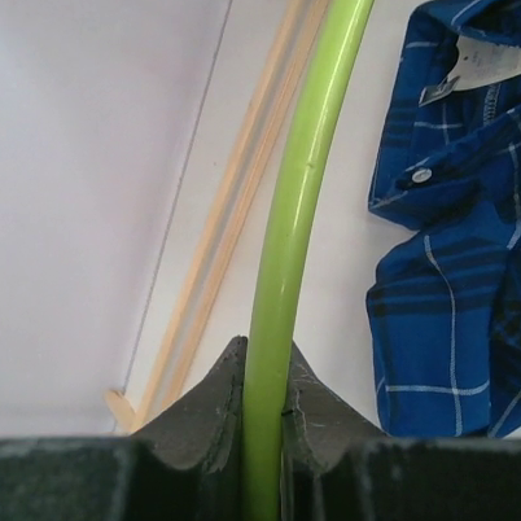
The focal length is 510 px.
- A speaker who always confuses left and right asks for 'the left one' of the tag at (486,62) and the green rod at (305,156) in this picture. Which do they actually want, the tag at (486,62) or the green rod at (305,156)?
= the tag
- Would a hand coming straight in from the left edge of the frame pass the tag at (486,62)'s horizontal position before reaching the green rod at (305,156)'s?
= no
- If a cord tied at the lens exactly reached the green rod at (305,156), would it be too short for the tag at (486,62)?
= yes
